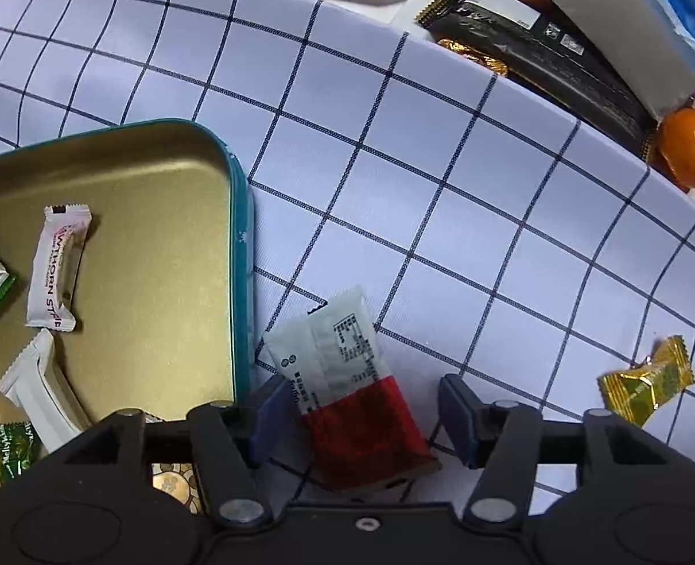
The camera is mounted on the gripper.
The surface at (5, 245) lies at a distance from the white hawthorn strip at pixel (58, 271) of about 2.6 inches.
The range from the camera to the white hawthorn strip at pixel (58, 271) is 6.6 inches.
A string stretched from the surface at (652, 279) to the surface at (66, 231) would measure 11.4 inches.
